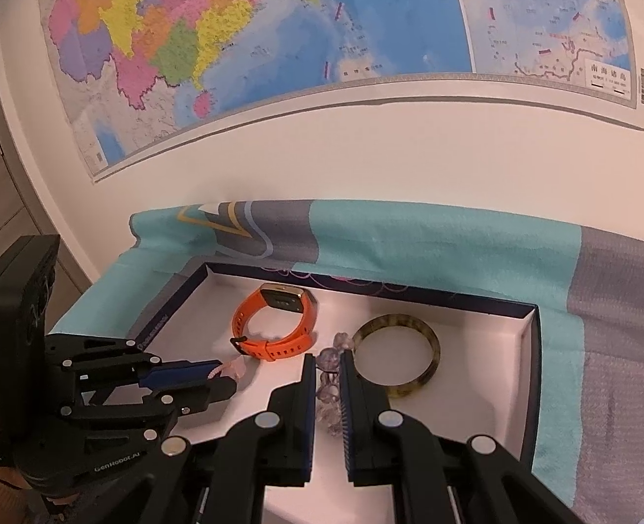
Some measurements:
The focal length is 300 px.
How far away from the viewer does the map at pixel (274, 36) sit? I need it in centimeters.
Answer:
Maybe 21.1 cm.
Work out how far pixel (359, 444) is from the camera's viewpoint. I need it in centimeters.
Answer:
Approximately 6.5 cm.
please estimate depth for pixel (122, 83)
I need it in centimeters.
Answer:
32.3 cm, roughly.
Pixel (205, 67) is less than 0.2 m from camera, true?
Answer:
no
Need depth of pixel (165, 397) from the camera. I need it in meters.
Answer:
It's roughly 0.140 m from the lens.
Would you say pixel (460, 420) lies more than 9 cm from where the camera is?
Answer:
yes
